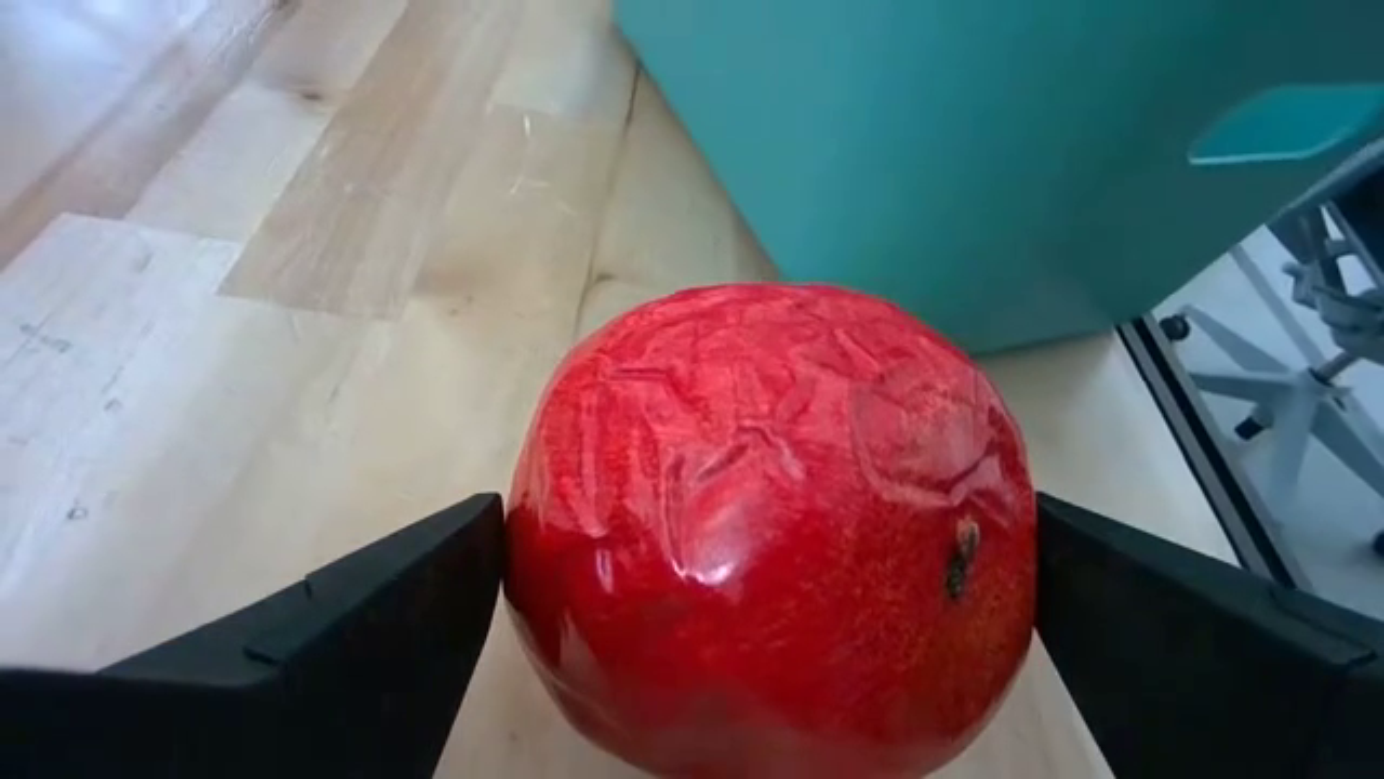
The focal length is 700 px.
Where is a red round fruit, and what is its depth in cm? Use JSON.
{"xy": [775, 555], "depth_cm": 7.6}
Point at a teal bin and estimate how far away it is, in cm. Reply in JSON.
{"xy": [997, 161], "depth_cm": 14.5}
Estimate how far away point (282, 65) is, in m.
0.232
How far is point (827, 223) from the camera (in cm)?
18.7
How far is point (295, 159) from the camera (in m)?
0.206
